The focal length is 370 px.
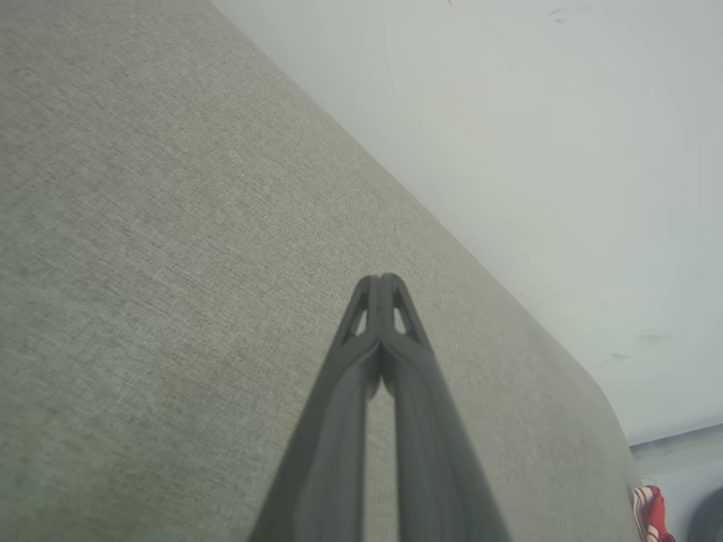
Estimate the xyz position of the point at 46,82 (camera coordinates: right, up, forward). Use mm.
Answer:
(-157, 94, 188)

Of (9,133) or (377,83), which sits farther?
(377,83)

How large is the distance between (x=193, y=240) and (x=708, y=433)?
1500 mm

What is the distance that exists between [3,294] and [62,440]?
56 millimetres

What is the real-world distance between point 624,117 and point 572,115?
0.079 m

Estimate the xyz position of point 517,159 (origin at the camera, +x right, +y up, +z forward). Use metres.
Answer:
(0.254, 0.182, 0.578)

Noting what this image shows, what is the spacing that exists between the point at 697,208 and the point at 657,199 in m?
0.082

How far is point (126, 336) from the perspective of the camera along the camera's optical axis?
0.159m

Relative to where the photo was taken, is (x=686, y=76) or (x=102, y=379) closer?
(x=102, y=379)

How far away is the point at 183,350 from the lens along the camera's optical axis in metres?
0.172

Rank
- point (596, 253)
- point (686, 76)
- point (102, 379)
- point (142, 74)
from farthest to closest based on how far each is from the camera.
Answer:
point (596, 253) > point (686, 76) > point (142, 74) > point (102, 379)

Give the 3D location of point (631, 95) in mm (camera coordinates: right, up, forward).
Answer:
(393, 256, 488)

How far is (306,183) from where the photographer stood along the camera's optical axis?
295mm

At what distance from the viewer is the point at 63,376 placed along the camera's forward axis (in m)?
0.141

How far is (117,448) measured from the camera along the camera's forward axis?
144mm

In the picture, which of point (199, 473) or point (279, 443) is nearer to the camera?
point (199, 473)

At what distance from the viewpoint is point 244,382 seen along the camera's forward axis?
0.603 ft

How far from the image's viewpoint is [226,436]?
0.169 metres

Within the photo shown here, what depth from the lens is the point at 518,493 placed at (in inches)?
11.33

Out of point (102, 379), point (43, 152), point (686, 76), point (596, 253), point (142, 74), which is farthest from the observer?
point (596, 253)

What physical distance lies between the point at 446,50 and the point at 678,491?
138.7 centimetres

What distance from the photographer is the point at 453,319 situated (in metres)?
0.346

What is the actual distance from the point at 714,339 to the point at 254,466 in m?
1.071
